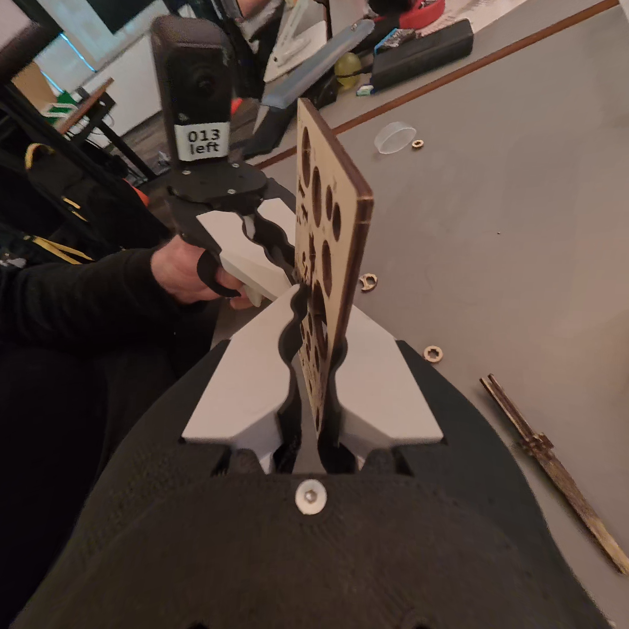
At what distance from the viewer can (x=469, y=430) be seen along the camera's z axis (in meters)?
0.065

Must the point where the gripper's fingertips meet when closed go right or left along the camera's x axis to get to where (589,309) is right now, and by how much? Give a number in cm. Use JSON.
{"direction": "right", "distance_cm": 17.2}

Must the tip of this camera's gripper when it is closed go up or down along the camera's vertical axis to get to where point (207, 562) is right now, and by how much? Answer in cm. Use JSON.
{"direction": "down", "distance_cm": 5.4}

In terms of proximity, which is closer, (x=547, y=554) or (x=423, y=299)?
(x=547, y=554)

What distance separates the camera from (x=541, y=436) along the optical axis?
13.8 centimetres

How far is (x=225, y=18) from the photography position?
118.6cm

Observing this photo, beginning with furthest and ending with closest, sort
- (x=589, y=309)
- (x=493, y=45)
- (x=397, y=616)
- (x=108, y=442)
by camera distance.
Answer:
(x=493, y=45)
(x=108, y=442)
(x=589, y=309)
(x=397, y=616)

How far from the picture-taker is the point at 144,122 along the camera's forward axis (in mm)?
4156

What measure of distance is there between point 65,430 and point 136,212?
0.512m

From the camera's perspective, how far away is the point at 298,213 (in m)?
0.136

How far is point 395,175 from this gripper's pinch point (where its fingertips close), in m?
0.226

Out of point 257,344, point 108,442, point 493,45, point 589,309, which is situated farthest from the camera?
point 493,45

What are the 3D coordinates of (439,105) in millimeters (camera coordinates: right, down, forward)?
(156, -261, 330)

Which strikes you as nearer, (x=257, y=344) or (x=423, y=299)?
(x=257, y=344)

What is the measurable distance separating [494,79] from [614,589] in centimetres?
45.1

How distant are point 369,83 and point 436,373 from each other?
0.527 metres

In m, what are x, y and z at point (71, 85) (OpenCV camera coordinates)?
(-3.514, -3.320, 3.823)

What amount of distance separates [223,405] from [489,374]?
159 mm

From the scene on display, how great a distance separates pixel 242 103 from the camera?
2945mm

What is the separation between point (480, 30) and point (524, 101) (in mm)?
205

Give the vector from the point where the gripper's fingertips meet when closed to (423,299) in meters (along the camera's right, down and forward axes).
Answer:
(0.088, 0.003, 0.062)

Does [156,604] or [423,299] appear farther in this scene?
[423,299]

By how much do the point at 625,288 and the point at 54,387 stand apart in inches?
18.90

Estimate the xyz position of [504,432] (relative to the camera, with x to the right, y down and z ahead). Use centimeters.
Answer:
(11.1, 6.9, 15.4)

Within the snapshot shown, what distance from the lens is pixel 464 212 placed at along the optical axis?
0.239m

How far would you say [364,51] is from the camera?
44.7 centimetres

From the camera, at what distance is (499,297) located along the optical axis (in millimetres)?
191
